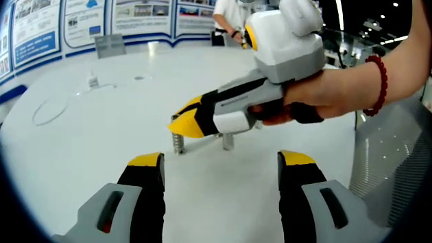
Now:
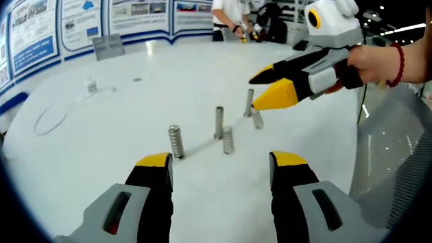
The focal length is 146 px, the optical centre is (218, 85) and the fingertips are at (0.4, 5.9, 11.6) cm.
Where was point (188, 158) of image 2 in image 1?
[188, 154]
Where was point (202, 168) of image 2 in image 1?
[202, 164]
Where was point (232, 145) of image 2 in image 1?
[231, 142]
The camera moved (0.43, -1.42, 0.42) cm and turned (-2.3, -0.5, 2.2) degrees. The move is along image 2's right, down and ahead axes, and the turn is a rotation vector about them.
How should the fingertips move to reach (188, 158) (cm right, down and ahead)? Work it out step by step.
Match in image 1: (188, 154)
Lens distortion: too large to triangulate
Estimated depth ~ 18.9 cm
Right of the camera ~ -4.3 cm
Down from the camera ~ 10.6 cm
From the fingertips = (right, down, depth) - fingertips = (-4.3, 10.6, 18.9) - (0.4, 5.9, 11.6) = (-4.7, 4.7, 7.3) cm
Between the fingers? no
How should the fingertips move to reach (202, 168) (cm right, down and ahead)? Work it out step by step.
Match in image 1: (202, 164)
Lens distortion: too large to triangulate
Estimated depth ~ 17.5 cm
Right of the camera ~ -2.2 cm
Down from the camera ~ 11.3 cm
From the fingertips = (right, down, depth) - fingertips = (-2.2, 11.3, 17.5) - (0.4, 5.9, 11.6) = (-2.6, 5.4, 5.9) cm
Between the fingers? no
